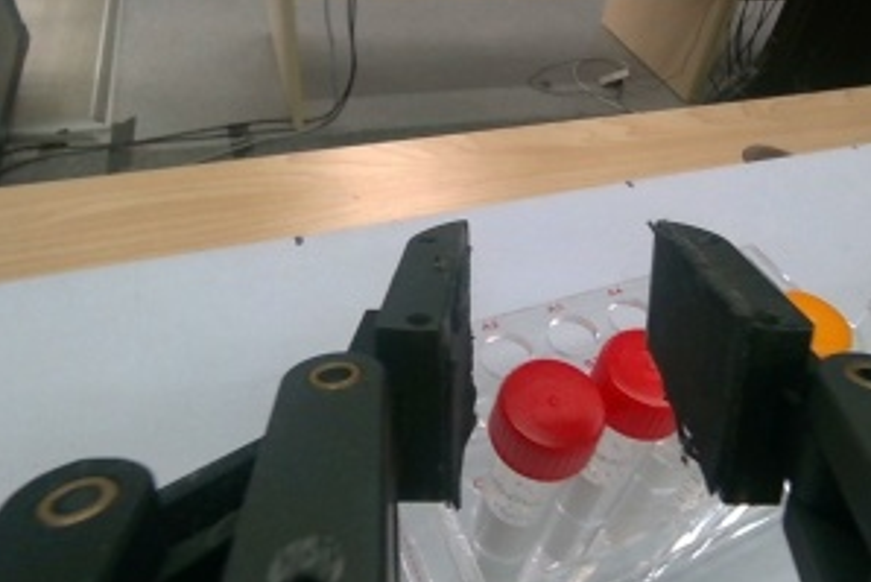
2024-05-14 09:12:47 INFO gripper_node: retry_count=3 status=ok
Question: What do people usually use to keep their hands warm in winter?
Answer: Gloves or mittens

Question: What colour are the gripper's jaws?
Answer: The gripper's jaws are black.

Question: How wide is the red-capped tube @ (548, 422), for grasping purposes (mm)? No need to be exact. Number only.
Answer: 20

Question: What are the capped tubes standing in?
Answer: A clear plastic rack

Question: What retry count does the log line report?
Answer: 3

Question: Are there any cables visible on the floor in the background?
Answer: Yes, there are cables lying on the floor.

